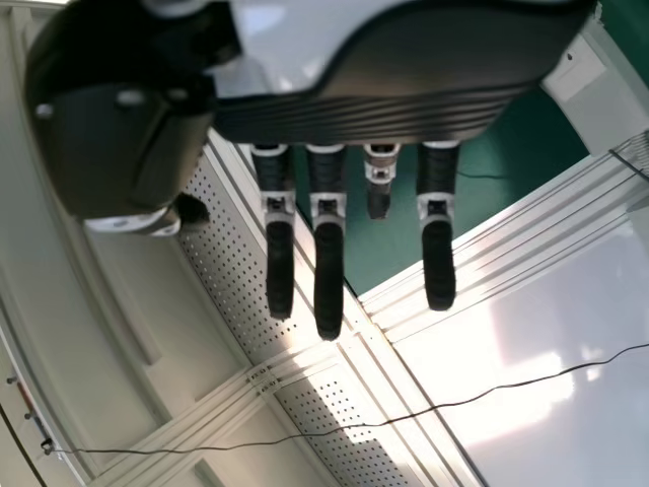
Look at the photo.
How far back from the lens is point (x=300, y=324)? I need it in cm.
76.1 centimetres

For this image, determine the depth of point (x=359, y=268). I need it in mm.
696 millimetres

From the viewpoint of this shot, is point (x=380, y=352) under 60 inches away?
yes

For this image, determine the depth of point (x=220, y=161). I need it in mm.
774 millimetres

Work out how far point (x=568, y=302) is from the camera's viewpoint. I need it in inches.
21.5 inches

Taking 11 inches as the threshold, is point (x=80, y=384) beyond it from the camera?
yes

